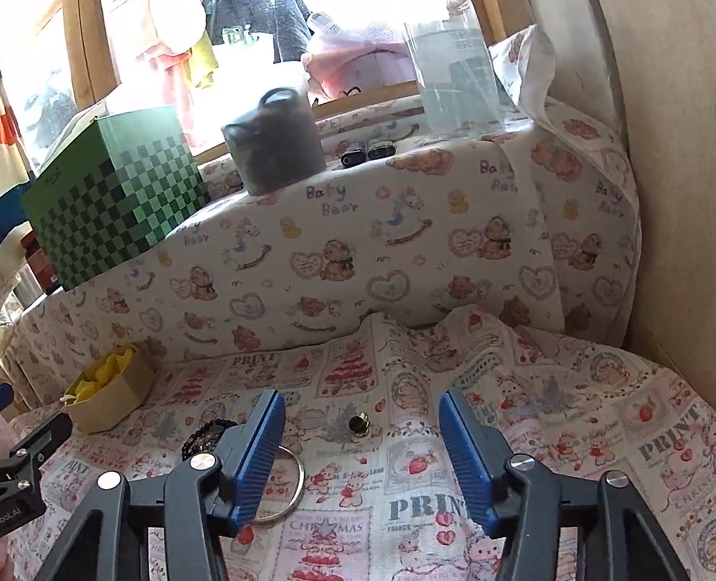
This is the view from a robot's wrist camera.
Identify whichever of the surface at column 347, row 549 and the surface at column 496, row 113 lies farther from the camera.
The surface at column 496, row 113
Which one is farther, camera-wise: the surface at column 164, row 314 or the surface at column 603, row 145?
The surface at column 164, row 314
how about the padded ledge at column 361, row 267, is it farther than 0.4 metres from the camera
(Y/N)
N
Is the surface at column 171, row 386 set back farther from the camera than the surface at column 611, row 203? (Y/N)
Y
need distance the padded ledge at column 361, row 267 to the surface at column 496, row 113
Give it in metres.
0.180 metres
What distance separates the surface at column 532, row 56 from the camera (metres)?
0.202 metres
